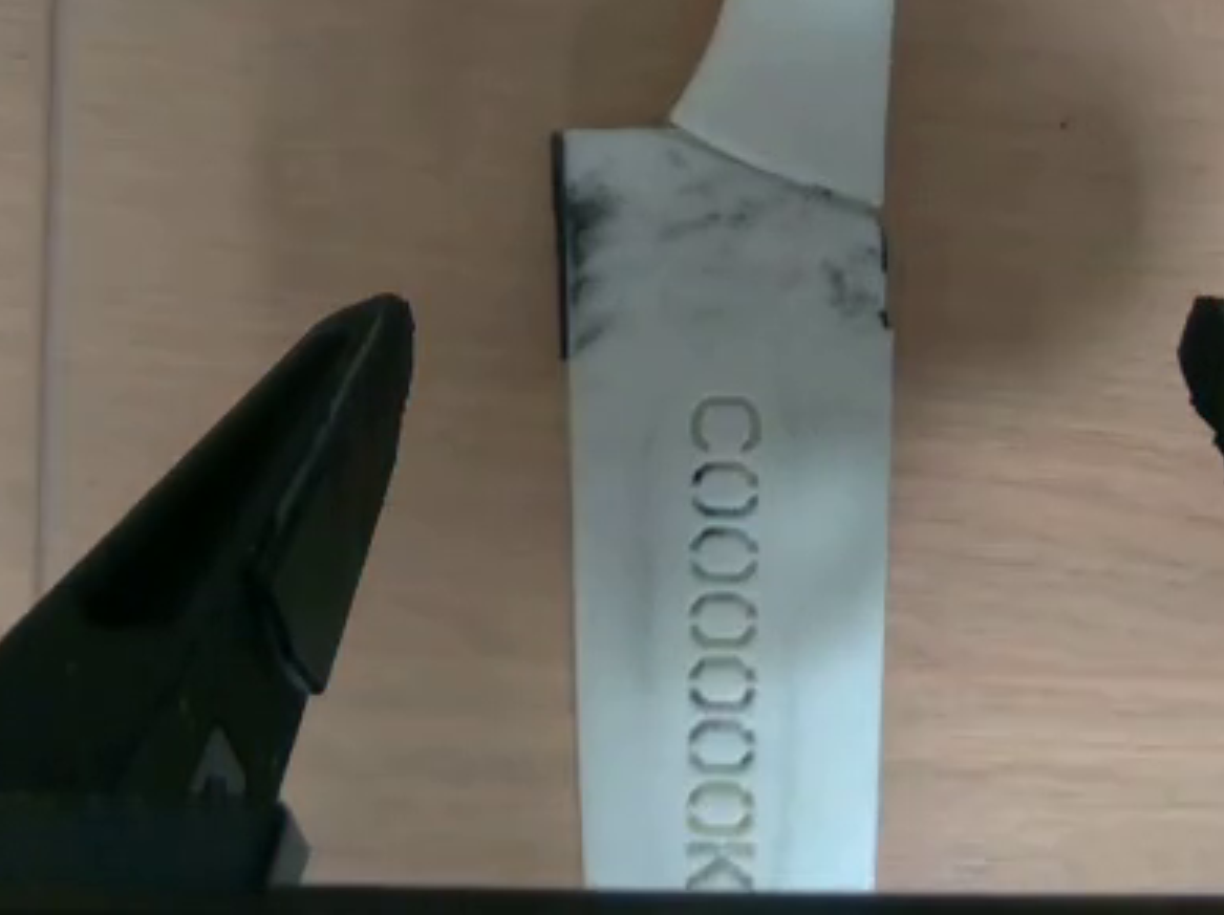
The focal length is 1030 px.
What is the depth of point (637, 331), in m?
0.16
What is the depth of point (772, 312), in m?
0.16
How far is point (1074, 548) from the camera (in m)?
0.18
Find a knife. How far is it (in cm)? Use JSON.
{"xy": [722, 243], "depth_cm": 15.7}
